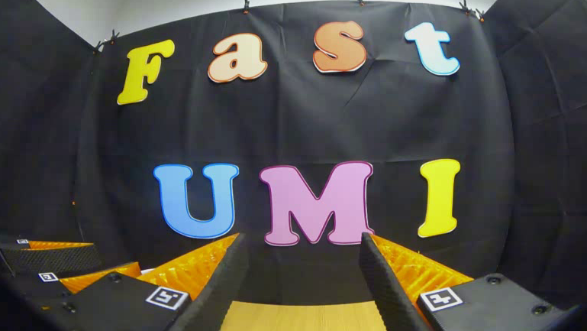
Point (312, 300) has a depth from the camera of 56.3 centimeters.
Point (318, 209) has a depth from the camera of 56.4 centimeters.
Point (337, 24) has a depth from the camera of 59.4 centimeters.
